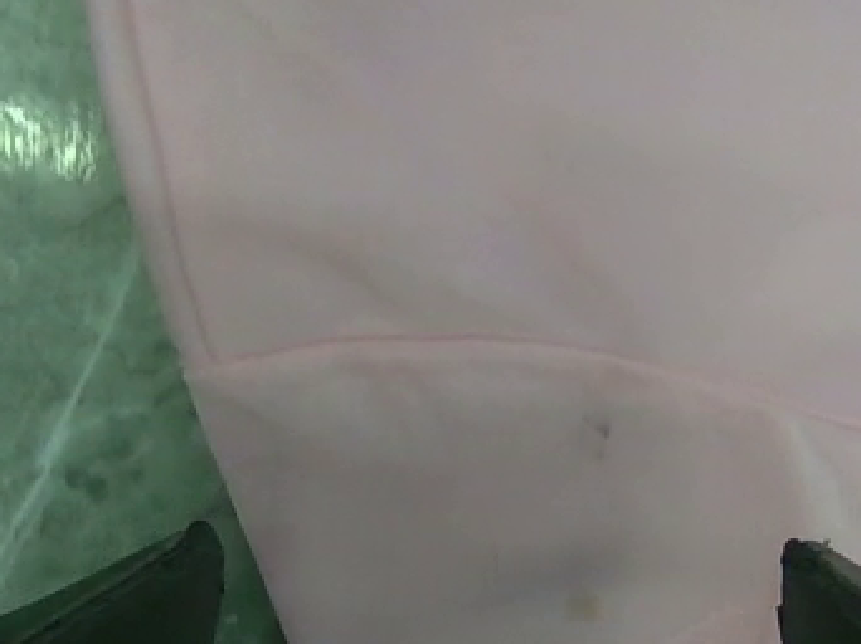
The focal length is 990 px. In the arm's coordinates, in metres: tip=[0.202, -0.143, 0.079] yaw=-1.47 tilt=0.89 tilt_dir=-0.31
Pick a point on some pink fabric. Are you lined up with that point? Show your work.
Pink fabric: at (625, 199)
Spot straight below the gripper: (364, 495)
Error right in the image ≈ 0.061 m
Error up in the image ≈ 0.066 m
Image right, in the arm's axes = (cos(yaw), sin(yaw)) = (cos(-1.47), sin(-1.47)) = (0.101, -0.995)
Image up, in the arm's axes = (-sin(yaw), cos(yaw)) = (0.995, 0.101)
Move = error right × image right + error up × image up = 0.061 × (0.101, -0.995) + 0.066 × (0.995, 0.101) = (0.072, -0.054) m
Target = tip + move = (0.202, -0.143) + (0.072, -0.054) = (0.274, -0.197) m
Distance to move = √(0.072² + (-0.054)²) = 0.090 m
Lined up (within 0.02 m)? 0.090 ≥ 0.02, so no
